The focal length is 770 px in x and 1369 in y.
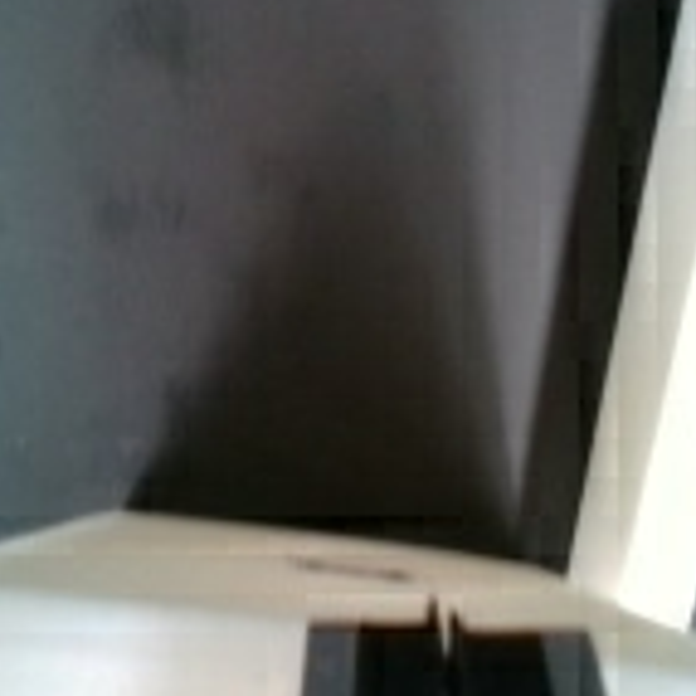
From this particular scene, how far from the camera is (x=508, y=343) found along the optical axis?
0.678ft

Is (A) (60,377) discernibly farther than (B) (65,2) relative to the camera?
Yes

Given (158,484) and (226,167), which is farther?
(158,484)

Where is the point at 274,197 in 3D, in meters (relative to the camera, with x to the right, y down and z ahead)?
(-0.018, -0.021, 0.193)

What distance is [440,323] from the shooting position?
0.671ft

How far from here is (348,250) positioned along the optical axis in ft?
0.65

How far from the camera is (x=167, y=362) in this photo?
20.7 centimetres

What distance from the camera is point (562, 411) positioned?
0.21 meters

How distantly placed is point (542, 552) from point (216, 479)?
96 mm

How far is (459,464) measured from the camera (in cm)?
21.8

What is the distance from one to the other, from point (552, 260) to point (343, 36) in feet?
0.21

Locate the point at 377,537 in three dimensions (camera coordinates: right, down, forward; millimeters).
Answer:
(9, 31, 226)

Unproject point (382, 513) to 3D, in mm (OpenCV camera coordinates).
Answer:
(10, 27, 223)

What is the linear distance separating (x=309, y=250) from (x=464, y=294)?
0.04 meters

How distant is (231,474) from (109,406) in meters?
0.03

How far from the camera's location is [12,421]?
21.2 centimetres

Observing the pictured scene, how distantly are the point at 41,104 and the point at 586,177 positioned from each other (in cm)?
13.3

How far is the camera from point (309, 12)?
0.18 metres

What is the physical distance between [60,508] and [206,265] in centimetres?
6.1

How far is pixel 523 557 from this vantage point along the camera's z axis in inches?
9.01
